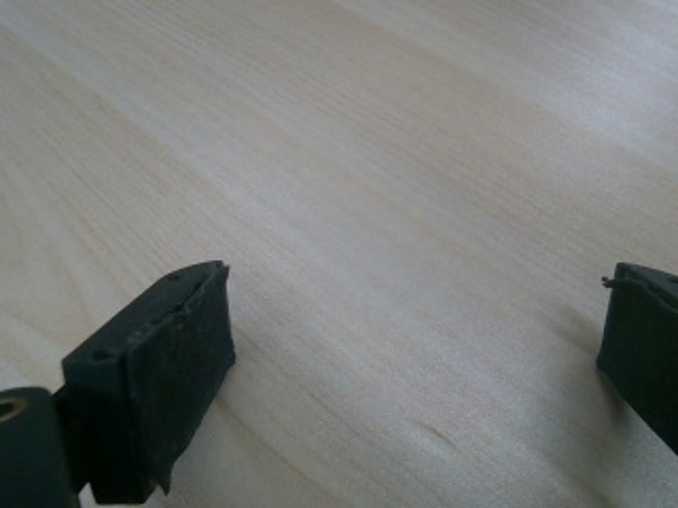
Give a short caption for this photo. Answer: Open gripper over an empty table
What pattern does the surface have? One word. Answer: Woodgrain
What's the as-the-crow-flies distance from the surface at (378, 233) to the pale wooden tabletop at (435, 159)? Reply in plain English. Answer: My estimate is 0.029 m.
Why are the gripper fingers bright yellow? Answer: They're black, not yellow.
